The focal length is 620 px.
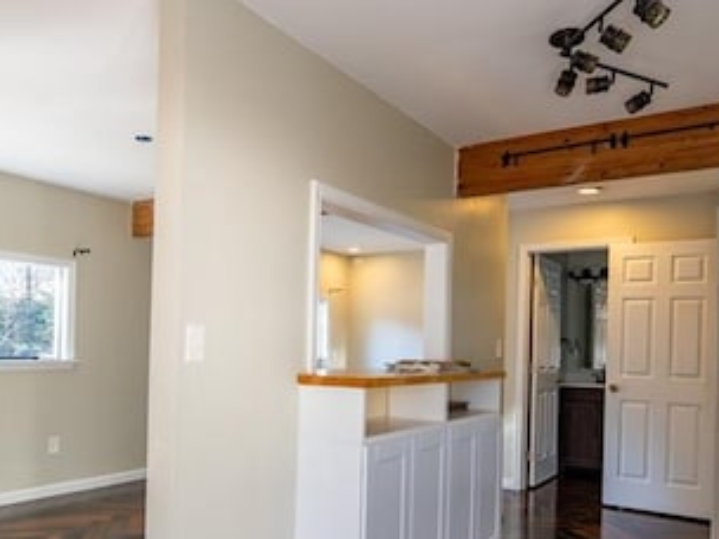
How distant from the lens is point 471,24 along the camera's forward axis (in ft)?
8.20

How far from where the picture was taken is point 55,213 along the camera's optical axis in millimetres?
4807

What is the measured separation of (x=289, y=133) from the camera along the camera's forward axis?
2.58 metres

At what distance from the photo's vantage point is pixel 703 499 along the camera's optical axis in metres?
4.33

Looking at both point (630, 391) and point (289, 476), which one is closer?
point (289, 476)

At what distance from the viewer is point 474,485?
10.6 ft

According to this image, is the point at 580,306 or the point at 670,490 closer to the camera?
the point at 670,490

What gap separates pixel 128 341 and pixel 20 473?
4.48 ft

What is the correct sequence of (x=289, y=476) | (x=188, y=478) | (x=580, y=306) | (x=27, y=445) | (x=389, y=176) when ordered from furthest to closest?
1. (x=580, y=306)
2. (x=27, y=445)
3. (x=389, y=176)
4. (x=289, y=476)
5. (x=188, y=478)

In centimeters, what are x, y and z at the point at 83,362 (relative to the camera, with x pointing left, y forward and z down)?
(224, 490, 78)

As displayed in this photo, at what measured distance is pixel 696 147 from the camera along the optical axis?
10.5 ft

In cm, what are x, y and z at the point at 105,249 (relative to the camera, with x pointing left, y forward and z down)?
(212, 515, -14)

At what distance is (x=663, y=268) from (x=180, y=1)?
393 centimetres

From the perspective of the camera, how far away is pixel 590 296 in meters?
6.74

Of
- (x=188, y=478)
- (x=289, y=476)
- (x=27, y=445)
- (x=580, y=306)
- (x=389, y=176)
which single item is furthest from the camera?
(x=580, y=306)

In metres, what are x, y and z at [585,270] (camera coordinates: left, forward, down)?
(-2.35, 6.65, 0.06)

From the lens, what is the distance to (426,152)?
3656 mm

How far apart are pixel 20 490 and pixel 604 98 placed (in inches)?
180

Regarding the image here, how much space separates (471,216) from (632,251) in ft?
5.10

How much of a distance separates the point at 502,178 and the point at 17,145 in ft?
9.77

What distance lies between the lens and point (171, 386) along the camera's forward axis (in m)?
1.98

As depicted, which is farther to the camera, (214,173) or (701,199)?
(701,199)

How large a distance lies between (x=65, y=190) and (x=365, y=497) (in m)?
3.76
